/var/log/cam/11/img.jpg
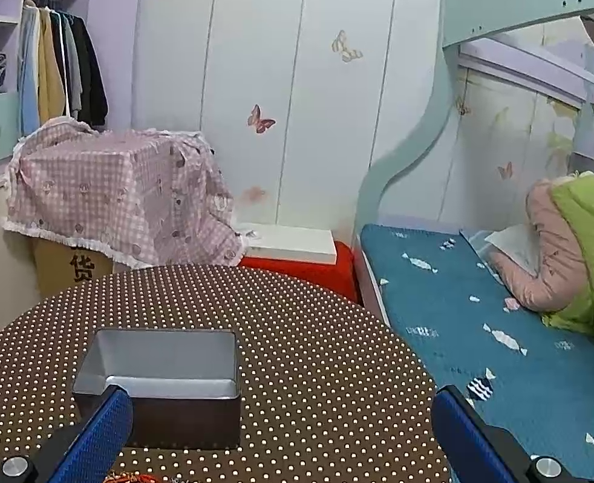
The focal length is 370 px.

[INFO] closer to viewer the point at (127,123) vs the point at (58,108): The point at (58,108)
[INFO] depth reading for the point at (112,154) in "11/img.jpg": 37.7 in
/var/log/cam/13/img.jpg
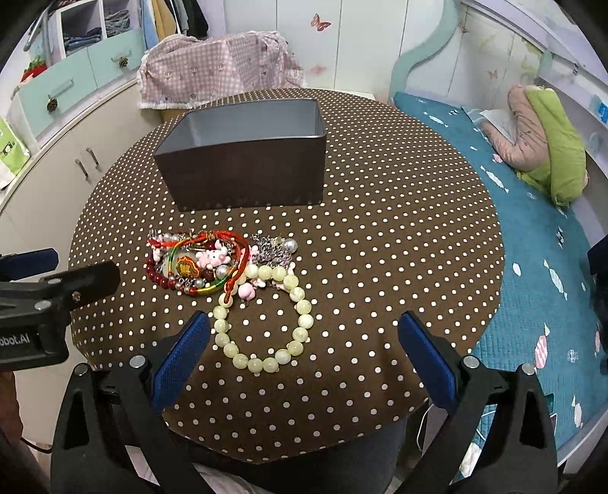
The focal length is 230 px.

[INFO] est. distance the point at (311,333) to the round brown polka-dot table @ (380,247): 3.4 in
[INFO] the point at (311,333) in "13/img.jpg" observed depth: 5.6 in
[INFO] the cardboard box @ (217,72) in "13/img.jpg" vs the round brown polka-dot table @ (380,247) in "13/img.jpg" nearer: The round brown polka-dot table
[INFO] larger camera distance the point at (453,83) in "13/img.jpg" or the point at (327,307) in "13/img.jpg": The point at (453,83) in "13/img.jpg"
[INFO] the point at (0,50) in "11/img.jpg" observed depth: 35.8 in
